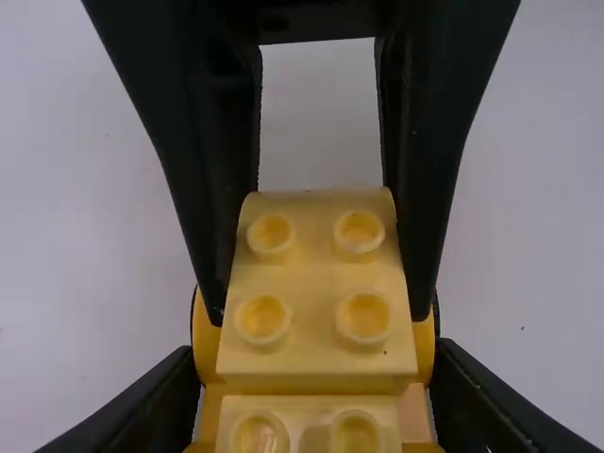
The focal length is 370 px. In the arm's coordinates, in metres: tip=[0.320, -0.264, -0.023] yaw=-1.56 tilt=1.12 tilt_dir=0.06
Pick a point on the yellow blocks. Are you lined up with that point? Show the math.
Yellow blocks: at (316, 325)
Spot straight below the gripper: (312, 363)
Error right in the picture ≈ 0.004 m
Error up in the picture ≈ -0.004 m
Picture right, in the arm's axes = (cos(yaw), sin(yaw)) = (cos(-1.56), sin(-1.56)) = (0.011, -1.000)
Picture up, in the arm's axes = (-sin(yaw), cos(yaw)) = (1.000, 0.011)
Move = error right × picture right + error up × picture up = 0.004 × (0.011, -1.000) + (-0.004) × (1.000, 0.011) = (-0.004, -0.004) m
Goal = tip + move = (0.320, -0.264) + (-0.004, -0.004) = (0.316, -0.268) m
Distance to move = √((-0.004)² + (-0.004)²) = 0.006 m
Lined up (within 0.02 m)? 0.006 < 0.02, so yes
